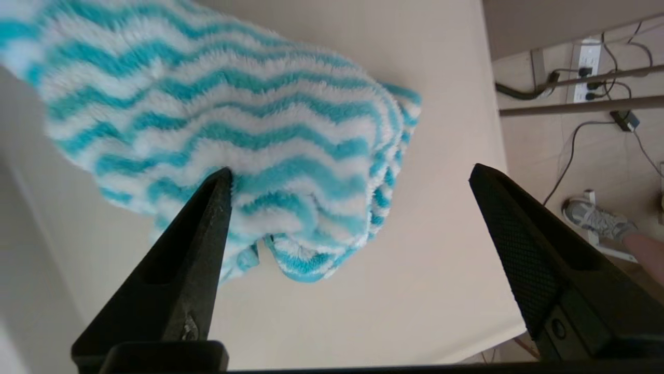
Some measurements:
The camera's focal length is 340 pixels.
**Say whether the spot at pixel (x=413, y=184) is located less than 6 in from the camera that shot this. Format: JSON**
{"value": false}

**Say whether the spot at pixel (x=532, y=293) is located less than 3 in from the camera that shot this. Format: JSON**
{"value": false}

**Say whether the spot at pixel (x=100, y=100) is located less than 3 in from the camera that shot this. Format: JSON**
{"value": false}

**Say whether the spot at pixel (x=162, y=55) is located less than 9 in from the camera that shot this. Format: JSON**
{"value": true}

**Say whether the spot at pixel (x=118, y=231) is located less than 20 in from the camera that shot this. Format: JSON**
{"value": true}

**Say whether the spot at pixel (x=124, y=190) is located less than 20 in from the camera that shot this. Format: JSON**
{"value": true}

